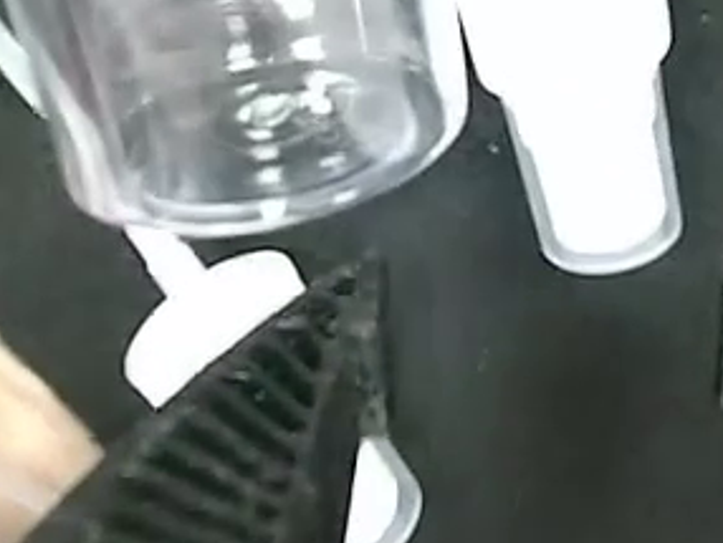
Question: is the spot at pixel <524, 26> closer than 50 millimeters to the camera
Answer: no

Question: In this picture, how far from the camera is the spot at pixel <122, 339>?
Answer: Close to 162 millimeters.

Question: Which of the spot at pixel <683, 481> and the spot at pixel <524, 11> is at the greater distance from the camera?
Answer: The more distant is the spot at pixel <683, 481>.

